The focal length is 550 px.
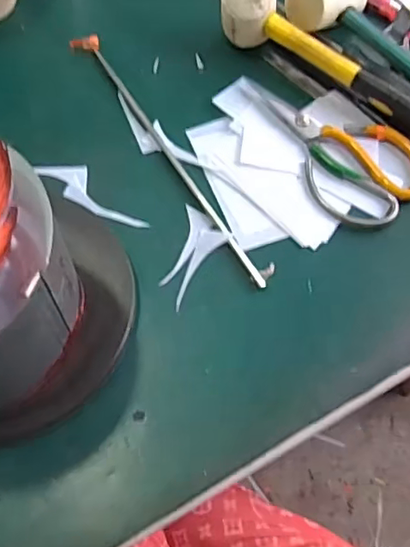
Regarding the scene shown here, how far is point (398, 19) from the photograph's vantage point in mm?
559

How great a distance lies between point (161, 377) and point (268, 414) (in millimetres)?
81

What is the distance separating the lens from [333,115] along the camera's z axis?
50.0 cm

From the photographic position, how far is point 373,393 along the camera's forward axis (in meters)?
0.393

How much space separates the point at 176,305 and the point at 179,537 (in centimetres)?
25.0

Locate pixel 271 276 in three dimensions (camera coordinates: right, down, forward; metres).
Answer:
(0.053, 0.003, 0.432)

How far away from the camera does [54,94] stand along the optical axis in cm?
52.5

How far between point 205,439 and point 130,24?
41.4cm

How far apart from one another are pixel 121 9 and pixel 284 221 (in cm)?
29.8

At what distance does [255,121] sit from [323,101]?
71mm

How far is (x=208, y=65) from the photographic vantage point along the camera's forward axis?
53.7 cm

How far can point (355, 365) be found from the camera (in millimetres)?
406

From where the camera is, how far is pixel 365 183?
0.465 meters

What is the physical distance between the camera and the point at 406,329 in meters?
0.419

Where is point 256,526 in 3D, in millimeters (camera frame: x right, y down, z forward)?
(49, 240, 517)

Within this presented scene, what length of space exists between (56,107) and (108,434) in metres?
0.302

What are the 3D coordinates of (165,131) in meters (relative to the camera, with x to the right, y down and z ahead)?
(-0.034, -0.125, 0.495)

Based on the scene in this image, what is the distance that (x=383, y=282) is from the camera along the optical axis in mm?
439
